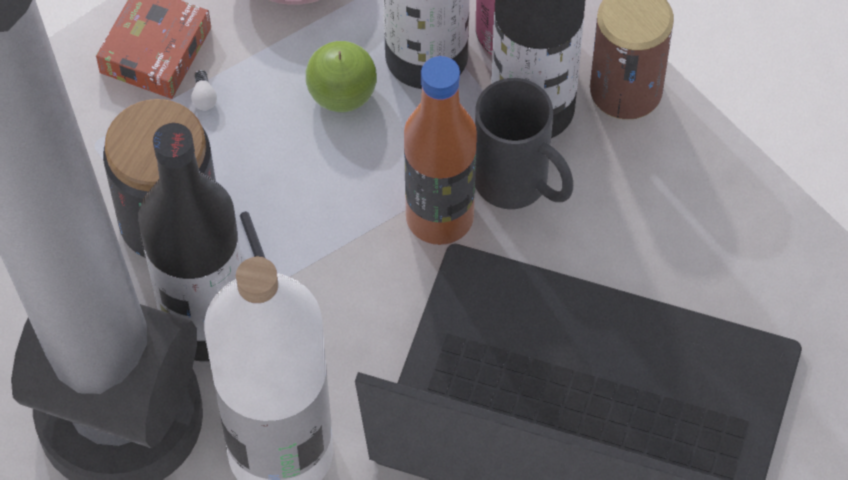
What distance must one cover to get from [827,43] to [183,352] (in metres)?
1.419

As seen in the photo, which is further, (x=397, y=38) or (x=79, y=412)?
(x=397, y=38)

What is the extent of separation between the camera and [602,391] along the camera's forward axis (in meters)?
2.016

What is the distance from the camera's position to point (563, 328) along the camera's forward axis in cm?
204.5

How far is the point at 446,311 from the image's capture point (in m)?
2.053

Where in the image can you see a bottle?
(270, 375)

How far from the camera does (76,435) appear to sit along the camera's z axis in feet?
6.477

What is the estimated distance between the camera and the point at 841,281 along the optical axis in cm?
207.9

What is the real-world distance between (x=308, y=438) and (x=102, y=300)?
0.243 metres

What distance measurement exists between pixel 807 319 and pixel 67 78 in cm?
69.5

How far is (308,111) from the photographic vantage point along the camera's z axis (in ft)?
7.098

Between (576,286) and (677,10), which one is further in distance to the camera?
(677,10)

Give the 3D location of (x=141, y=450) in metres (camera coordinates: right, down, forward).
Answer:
(-0.230, 0.172, 1.967)

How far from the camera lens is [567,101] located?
6.926 feet

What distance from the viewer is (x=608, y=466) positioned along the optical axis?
1805mm

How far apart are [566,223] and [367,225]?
17.4 cm

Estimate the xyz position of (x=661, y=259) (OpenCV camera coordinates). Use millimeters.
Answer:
(206, 17, 2090)

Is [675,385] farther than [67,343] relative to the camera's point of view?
Yes
